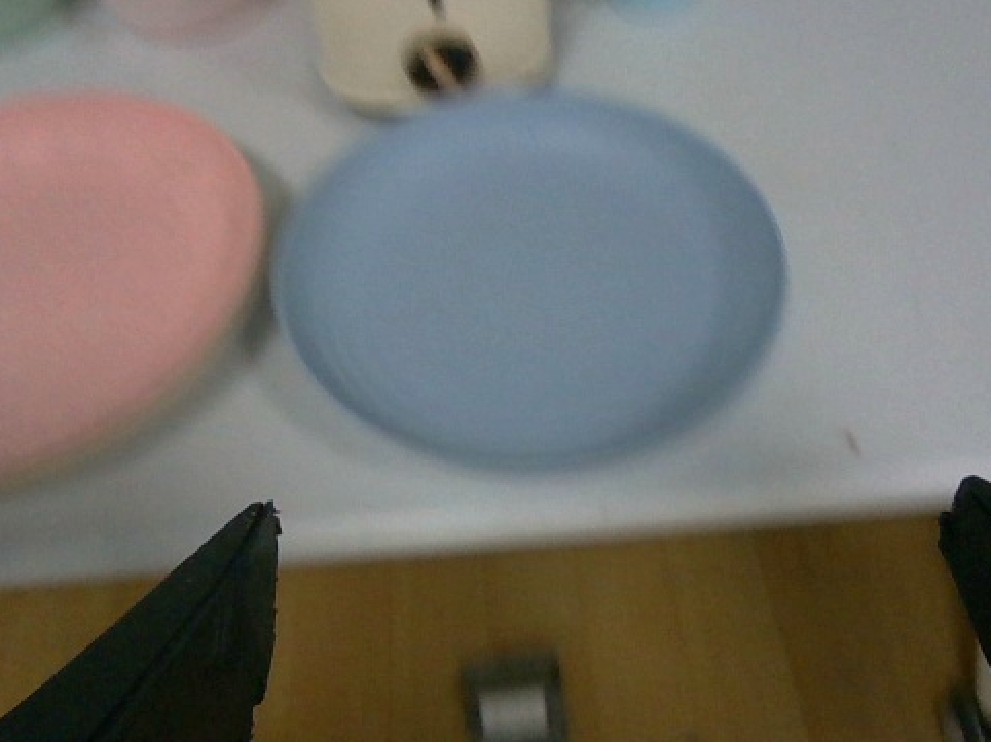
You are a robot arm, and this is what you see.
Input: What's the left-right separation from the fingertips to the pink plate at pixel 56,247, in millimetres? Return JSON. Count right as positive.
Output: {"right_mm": -251}
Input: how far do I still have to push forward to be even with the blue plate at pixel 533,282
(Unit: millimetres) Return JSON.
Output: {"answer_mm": 293}
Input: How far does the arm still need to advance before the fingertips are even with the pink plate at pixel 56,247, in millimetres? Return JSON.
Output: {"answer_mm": 317}
